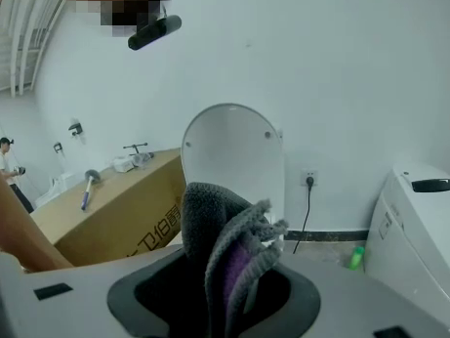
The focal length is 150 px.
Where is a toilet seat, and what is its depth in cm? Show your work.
Pixel: (230, 146)
Edge pixels: (187, 130), (283, 175)
Apparent size = sqrt((283 - 187)^2 + (175 - 130)^2) = 106 px
Physical size: about 34.9 cm
Depth = focal length * physical size / apparent size = 150 * 34.9 / 106 = 49.4 cm
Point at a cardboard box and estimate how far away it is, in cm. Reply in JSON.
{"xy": [131, 217], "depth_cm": 44.3}
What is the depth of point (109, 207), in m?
0.38
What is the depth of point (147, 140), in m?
0.86
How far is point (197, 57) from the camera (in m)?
0.56
